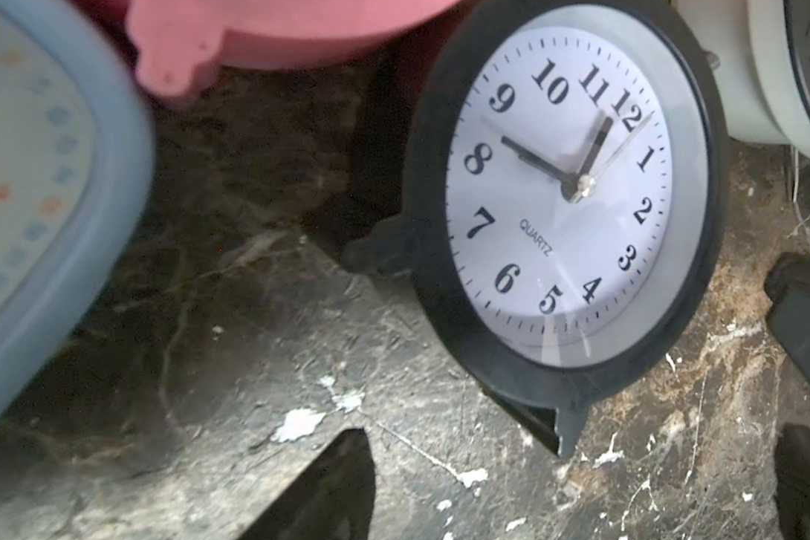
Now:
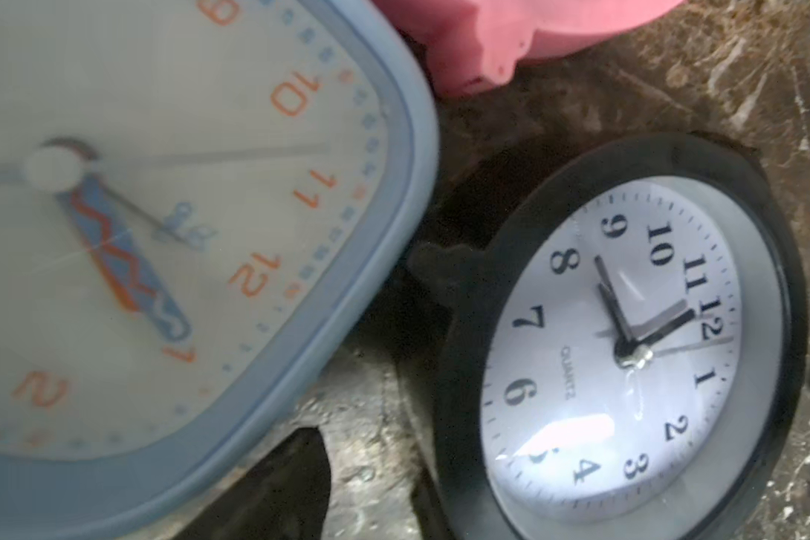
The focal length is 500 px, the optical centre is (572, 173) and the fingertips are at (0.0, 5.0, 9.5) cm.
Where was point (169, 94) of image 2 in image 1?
out of view
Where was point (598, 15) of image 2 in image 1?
[325, 18]
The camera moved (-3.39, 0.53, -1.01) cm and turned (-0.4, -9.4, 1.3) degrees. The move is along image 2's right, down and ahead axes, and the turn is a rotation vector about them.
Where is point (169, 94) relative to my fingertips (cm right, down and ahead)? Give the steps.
Same point in image 1: out of view, so can't triangulate
Depth by eye ≈ 7.6 cm
Right of the camera = (x − centre x) × depth ÷ focal length = (169 − 572) × 7.6 ÷ 500 = -6.1 cm
Down from the camera = (y − centre y) × depth ÷ focal length = (94 − 173) × 7.6 ÷ 500 = -1.2 cm
Offset = (right, down, depth) − fingertips = (-6.1, -1.2, 7.6) − (0.0, 5.0, 9.5) = (-6.1, -6.2, -1.9) cm
Between the fingers? no
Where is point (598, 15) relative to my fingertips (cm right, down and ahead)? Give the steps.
Same point in image 1: (325, 18)
Lens distortion: small
Corrected for the turn = (325, 18) rotated by (0.4, 9.4, -1.3) degrees = (417, 29)
Disparity in x = 417 − 598 = -181 px
Pixels from centre = 417 − 572 = -155 px
Depth = (focal length × move right − pixels from centre × move ahead) ÷ disparity = (500 × (-3.39) − (-155) × (-1.01)) ÷ (-181) = (-1695 − 156.55) ÷ (-181) = -1851.55 ÷ (-181) = 10.2 cm
Right of the camera ≈ 0.5 cm
Down from the camera ≈ -3.0 cm
Offset = (right, down, depth) − fingertips = (0.5, -3.0, 10.2) − (0.0, 5.0, 9.5) = (0.5, -8.0, 0.7) cm
Between the fingers? no
